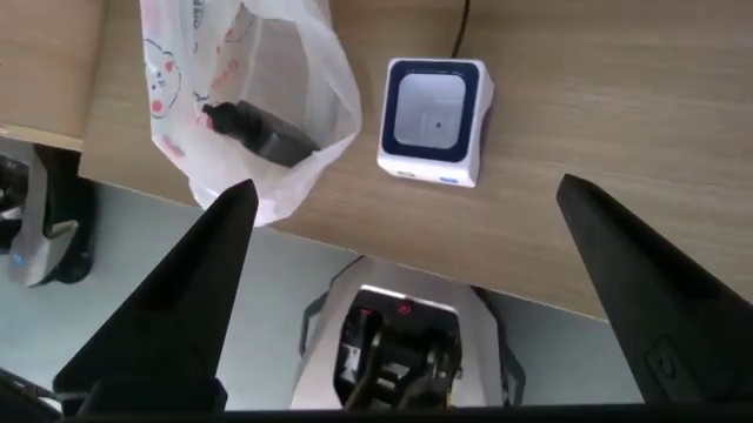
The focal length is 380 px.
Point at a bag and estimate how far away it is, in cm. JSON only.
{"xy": [177, 71], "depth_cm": 40.2}
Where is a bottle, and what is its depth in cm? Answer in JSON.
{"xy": [261, 133], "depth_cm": 38.3}
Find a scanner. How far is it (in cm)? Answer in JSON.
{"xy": [432, 121], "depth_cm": 35.6}
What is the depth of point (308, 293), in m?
1.292
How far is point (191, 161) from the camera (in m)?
0.405
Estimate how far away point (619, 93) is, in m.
0.352
